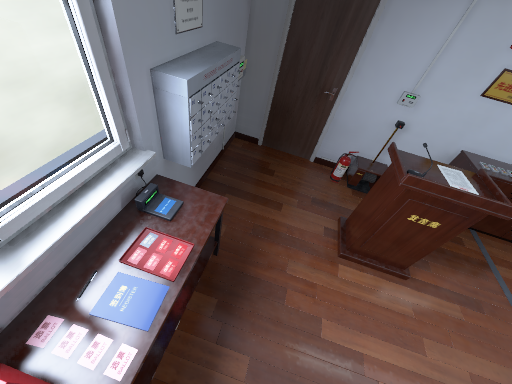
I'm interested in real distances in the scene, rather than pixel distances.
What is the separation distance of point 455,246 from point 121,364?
3471 mm

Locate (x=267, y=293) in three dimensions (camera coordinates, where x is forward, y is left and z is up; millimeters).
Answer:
(1861, -99, -871)

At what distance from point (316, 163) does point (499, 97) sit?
2010 millimetres

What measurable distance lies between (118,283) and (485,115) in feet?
12.116

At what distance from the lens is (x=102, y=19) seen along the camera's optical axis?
2.982 ft

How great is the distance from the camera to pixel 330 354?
5.361 ft

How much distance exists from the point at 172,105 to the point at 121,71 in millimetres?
293

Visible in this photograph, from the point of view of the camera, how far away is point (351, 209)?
277.5cm

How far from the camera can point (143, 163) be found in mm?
1293

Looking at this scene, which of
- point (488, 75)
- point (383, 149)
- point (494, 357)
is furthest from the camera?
point (383, 149)

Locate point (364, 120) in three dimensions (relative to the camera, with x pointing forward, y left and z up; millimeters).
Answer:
(2769, -1385, 913)

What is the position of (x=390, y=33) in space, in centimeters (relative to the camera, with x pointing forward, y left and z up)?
(216.4, -134.2, 158.2)

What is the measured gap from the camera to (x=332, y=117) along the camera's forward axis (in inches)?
111.69

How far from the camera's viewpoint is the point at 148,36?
1.094m

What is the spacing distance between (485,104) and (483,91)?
0.515ft

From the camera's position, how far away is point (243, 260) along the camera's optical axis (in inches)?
79.93

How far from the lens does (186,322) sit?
5.283ft

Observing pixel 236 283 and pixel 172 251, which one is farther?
pixel 236 283

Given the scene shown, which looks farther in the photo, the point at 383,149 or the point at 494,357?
the point at 383,149

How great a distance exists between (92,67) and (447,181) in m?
2.320

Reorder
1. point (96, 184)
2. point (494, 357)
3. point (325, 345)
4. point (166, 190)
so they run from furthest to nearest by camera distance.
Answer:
point (494, 357) → point (325, 345) → point (166, 190) → point (96, 184)

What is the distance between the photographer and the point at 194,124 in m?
1.400

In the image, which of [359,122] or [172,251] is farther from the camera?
[359,122]
